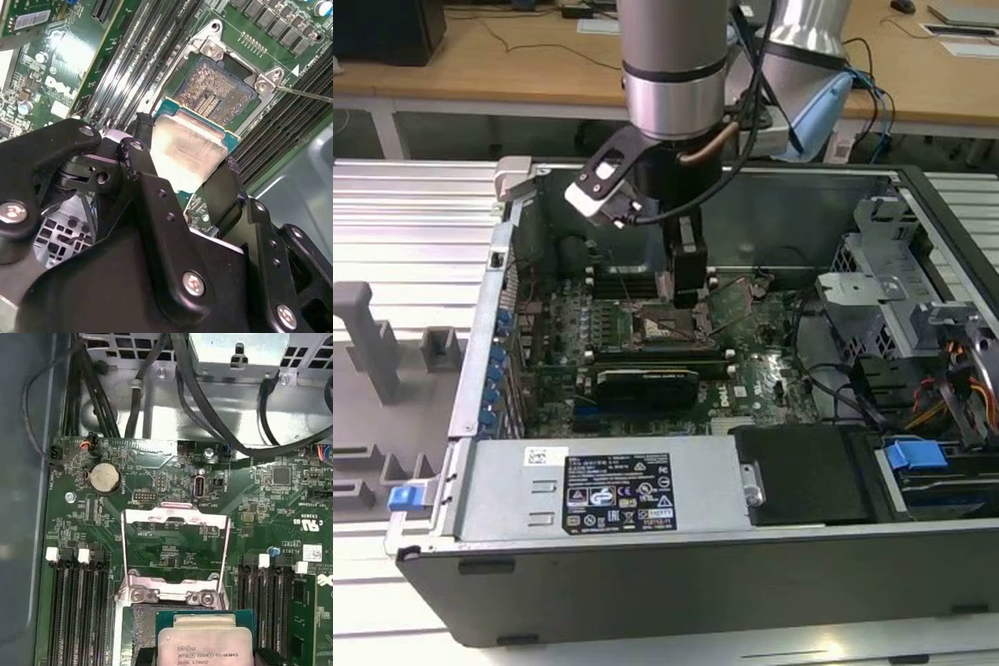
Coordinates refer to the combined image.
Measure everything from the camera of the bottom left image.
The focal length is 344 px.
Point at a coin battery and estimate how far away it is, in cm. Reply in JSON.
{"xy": [103, 478], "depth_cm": 23.3}
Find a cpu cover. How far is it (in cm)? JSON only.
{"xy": [175, 518], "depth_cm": 23.3}
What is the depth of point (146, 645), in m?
0.224
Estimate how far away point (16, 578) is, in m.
0.205
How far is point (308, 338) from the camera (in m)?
0.220
